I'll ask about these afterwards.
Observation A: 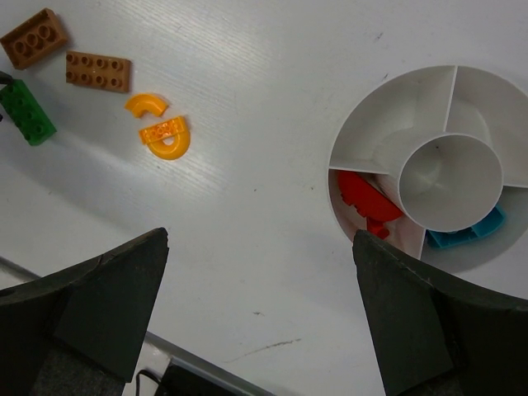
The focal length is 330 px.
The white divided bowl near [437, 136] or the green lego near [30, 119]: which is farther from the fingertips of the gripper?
green lego
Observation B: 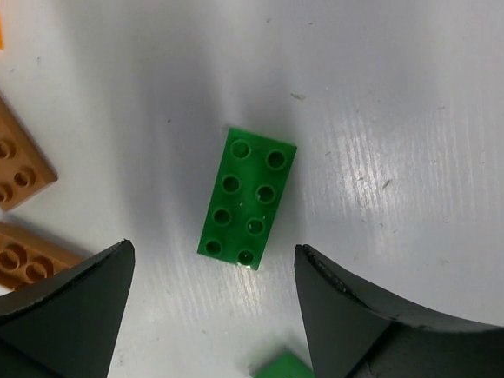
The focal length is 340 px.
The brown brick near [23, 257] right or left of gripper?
left
